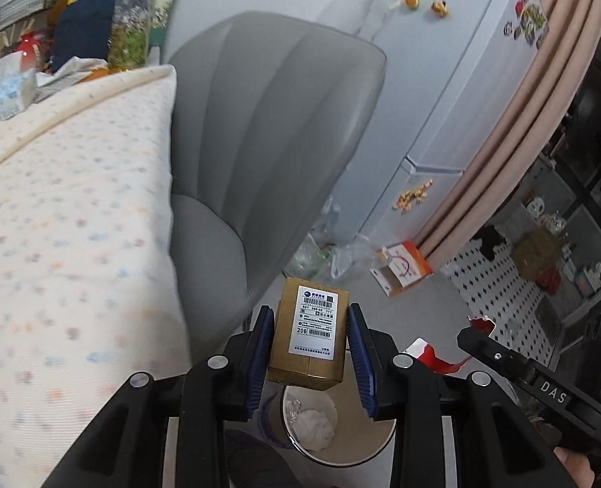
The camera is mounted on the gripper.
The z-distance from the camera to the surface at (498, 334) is 121.0 cm.
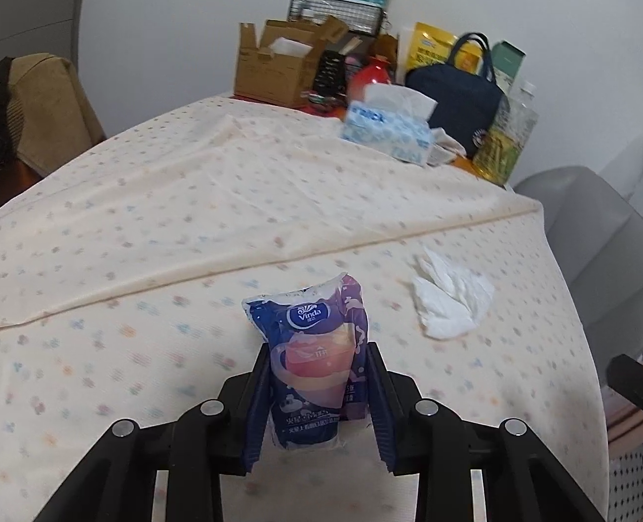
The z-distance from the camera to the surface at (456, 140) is 57.9 cm.
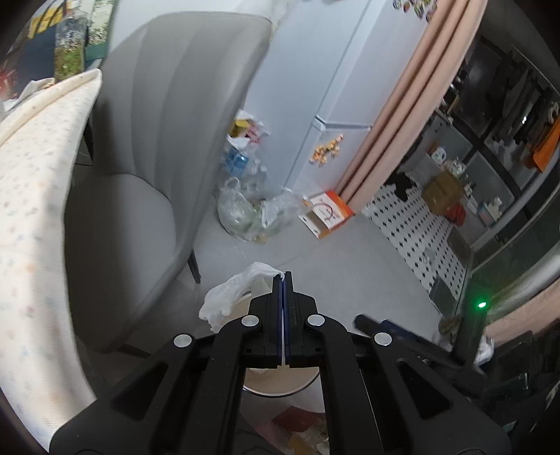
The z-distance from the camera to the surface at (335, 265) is 108.7 cm.
